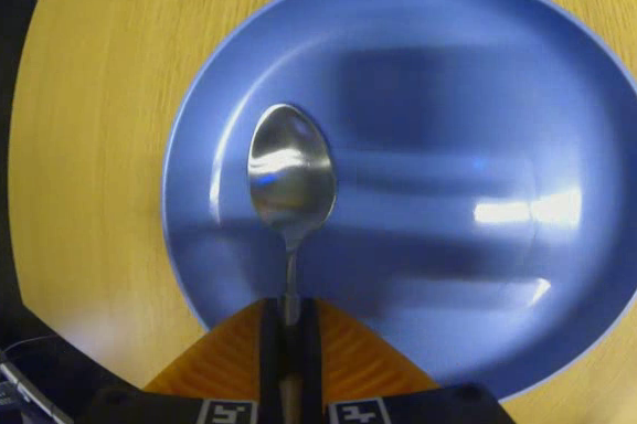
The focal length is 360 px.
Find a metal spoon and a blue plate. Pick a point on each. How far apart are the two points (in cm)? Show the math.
Metal spoon: at (288, 157), depth: about 15.6 cm
Blue plate: at (485, 245), depth: about 12.9 cm
Gap across the image: about 9.0 cm
Depth gap = 15.6 - 12.9 = 2.7 cm
Distance = sqrt(gap across the image^2 + depth gap^2) = sqrt(9.0^2 + 2.7^2) = 9.4 cm
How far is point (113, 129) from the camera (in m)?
0.233
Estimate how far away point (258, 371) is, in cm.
8.5
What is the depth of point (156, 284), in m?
0.218
